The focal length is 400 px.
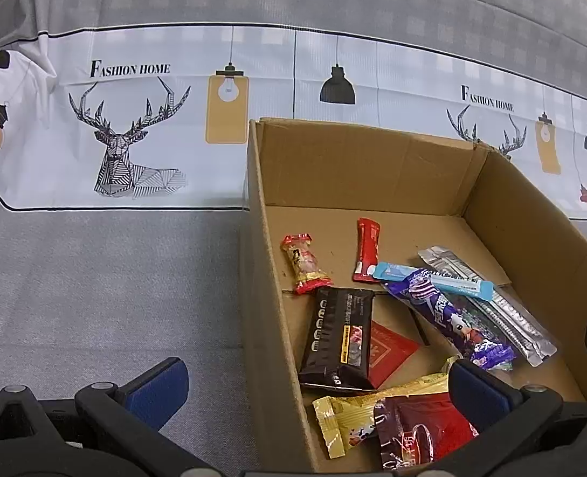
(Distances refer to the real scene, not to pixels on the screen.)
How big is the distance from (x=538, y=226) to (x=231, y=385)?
332 millimetres

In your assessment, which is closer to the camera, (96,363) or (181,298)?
(96,363)

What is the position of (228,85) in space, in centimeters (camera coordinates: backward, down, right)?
(-57.6, -23.3, -10.1)

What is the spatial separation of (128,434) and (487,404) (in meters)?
0.099

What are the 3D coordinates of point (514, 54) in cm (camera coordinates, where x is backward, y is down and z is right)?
(-65.3, -37.7, 43.1)

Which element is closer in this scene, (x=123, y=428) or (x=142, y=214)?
(x=123, y=428)

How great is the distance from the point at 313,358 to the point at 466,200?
321mm

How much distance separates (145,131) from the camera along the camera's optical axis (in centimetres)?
54.8

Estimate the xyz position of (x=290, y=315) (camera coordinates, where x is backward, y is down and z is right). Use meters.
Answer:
(-0.325, 0.062, -0.003)

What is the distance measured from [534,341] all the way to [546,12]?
28.86 inches

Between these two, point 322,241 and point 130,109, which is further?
point 130,109

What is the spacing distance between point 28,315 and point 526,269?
0.503 m

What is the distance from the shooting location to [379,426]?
9.01 inches

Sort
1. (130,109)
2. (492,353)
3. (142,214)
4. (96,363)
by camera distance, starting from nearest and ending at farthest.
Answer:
1. (492,353)
2. (96,363)
3. (142,214)
4. (130,109)

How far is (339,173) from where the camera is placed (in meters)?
0.439

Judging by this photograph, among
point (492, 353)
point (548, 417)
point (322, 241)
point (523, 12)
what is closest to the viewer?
point (548, 417)

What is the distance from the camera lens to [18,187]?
1.470 ft

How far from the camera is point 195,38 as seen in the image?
560 millimetres

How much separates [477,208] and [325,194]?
0.631 feet

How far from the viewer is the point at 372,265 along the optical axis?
37.5 cm

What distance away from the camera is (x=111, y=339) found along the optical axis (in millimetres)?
313

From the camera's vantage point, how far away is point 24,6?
470mm

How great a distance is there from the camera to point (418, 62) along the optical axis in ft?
2.062
